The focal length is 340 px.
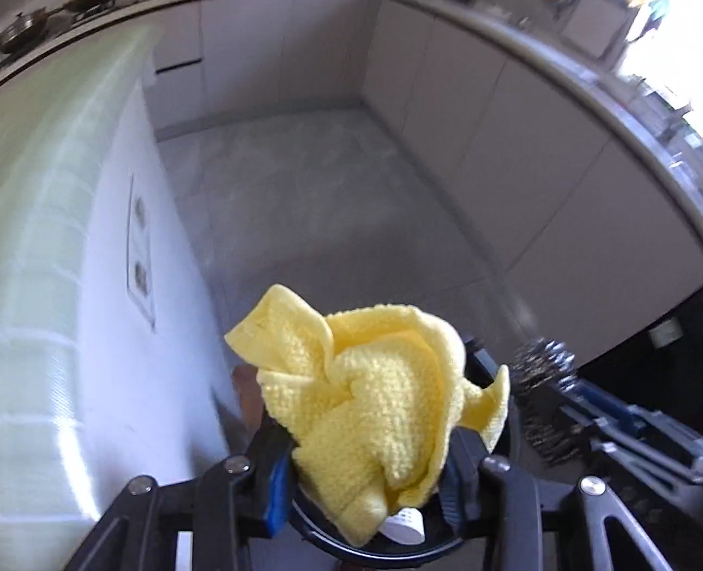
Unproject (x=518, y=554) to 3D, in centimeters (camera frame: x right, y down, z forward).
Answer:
(3.1, 4.9, 4.0)

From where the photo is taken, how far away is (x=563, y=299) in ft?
3.016

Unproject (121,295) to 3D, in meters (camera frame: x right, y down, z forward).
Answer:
(-0.210, 0.004, 0.251)

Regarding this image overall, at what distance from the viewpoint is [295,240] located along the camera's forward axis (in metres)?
1.214

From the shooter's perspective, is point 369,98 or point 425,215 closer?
point 425,215

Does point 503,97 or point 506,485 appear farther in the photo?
point 503,97

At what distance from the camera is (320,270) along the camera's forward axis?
3.789 ft

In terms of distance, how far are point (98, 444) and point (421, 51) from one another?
1553 mm

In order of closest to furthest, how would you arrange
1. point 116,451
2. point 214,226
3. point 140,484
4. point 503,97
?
1. point 140,484
2. point 116,451
3. point 503,97
4. point 214,226

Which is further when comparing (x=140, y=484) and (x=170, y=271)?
(x=170, y=271)

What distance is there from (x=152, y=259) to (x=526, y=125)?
104.0 cm

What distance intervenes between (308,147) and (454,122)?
0.721 m

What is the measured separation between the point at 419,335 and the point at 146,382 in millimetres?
265

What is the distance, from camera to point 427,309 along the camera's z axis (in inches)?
44.51

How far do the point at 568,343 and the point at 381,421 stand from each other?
112.0cm

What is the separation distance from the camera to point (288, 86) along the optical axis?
1.553 metres

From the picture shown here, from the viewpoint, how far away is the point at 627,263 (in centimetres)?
66.3

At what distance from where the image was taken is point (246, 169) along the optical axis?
1404 millimetres

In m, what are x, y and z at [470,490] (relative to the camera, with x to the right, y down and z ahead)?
(0.028, 0.048, 0.065)

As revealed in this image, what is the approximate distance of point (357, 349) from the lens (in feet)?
0.324

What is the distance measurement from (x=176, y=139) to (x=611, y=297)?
200.4 cm

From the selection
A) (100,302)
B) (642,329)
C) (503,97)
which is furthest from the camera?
(503,97)

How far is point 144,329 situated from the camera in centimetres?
29.3
